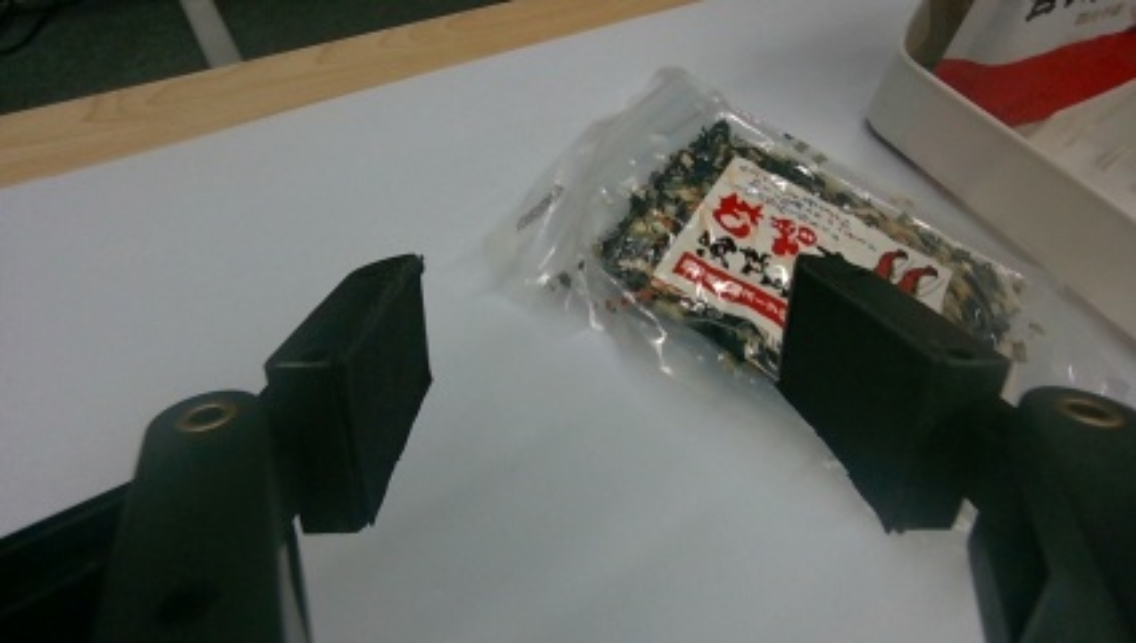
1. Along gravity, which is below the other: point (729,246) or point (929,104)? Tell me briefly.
Of point (729,246) and point (929,104), point (729,246) is lower.
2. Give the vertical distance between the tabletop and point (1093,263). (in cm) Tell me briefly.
Point (1093,263) is 2.7 centimeters above the tabletop.
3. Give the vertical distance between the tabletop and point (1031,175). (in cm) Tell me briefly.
Point (1031,175) is 4.3 centimeters above the tabletop.
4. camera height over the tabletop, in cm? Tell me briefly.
The camera is 20.7 centimeters above the tabletop.
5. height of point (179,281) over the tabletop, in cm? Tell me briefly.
Relative to the tabletop, the height of point (179,281) is 0.0 centimeters.
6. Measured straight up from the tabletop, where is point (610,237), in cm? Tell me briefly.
Relative to the tabletop, the height of point (610,237) is 1.5 centimeters.
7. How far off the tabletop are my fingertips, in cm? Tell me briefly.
The fingertips are 12.1 centimeters off the tabletop.
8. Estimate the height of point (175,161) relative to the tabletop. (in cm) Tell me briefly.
Measured up from the tabletop, point (175,161) is at 0.0 centimeters.
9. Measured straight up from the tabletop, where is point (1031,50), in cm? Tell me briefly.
Relative to the tabletop, the height of point (1031,50) is 7.3 centimeters.
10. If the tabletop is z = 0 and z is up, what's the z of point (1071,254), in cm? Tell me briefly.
Point (1071,254) is 2.4 centimeters above the tabletop.
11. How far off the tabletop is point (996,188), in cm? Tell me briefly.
Measured up from the tabletop, point (996,188) is at 2.6 centimeters.
